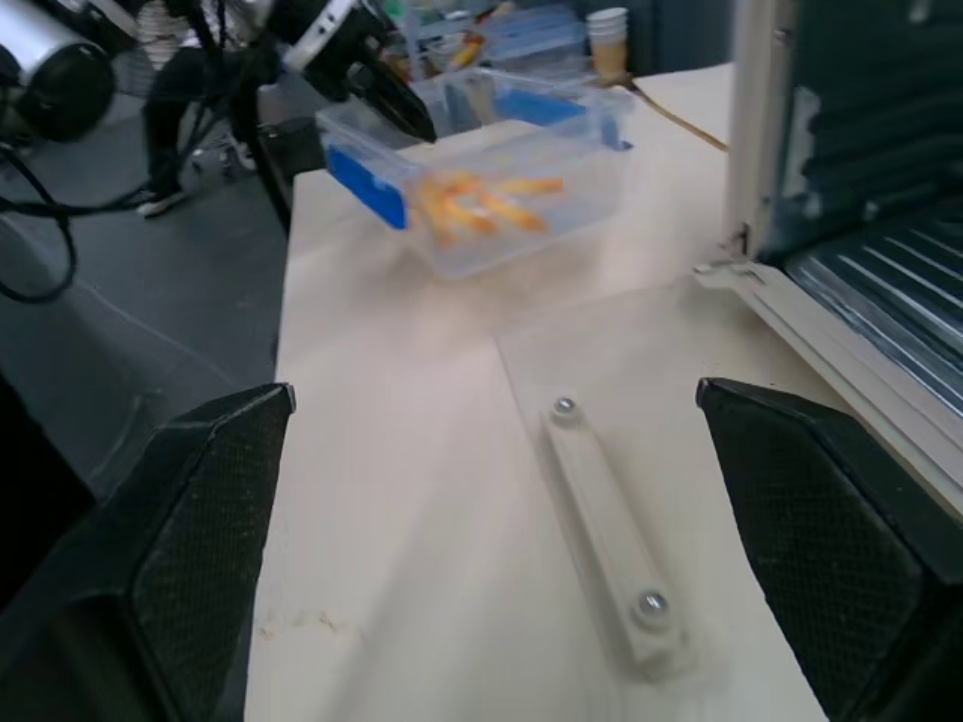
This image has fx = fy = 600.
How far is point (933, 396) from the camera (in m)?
0.232
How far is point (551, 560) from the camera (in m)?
0.244
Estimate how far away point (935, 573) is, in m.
0.055
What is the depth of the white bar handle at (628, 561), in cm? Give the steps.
True size ≈ 12.3 cm
Endpoints: (568, 399), (669, 671)
Apparent size = √((669 - 568)² + (671 - 399)²) = 290 px
Distance from the camera = focal length × true size / apparent size = 600 × 12.3 / 290 = 25.4 cm
